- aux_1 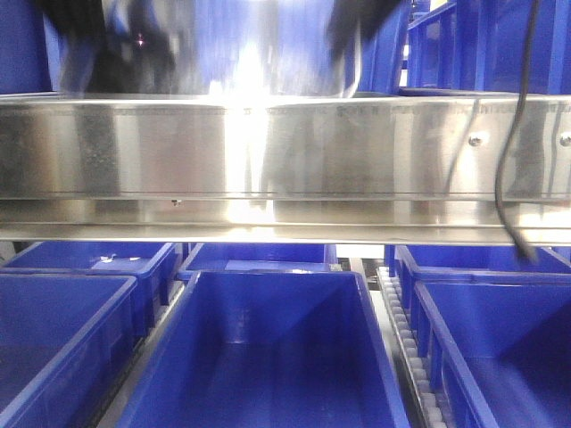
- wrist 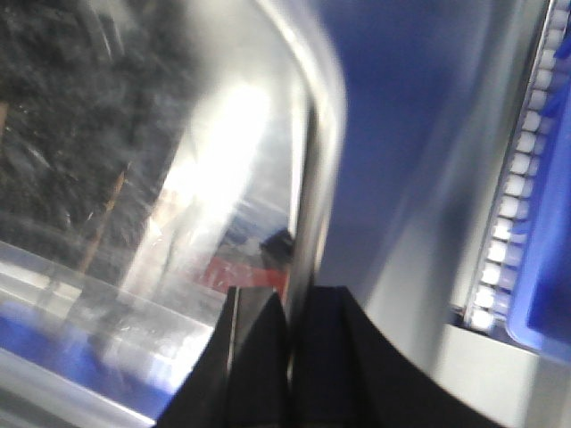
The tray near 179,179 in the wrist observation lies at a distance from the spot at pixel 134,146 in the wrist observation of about 3.0 cm.
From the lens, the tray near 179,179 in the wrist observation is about 25.6 cm away.
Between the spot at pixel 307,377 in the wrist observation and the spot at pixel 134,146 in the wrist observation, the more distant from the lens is the spot at pixel 134,146 in the wrist observation.
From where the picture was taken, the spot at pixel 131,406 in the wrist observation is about 27.6 cm away.
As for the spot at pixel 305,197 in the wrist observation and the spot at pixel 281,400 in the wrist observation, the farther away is the spot at pixel 305,197 in the wrist observation.
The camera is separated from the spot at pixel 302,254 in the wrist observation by 13.1 cm.
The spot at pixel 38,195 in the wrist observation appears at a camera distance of 25.1 cm.
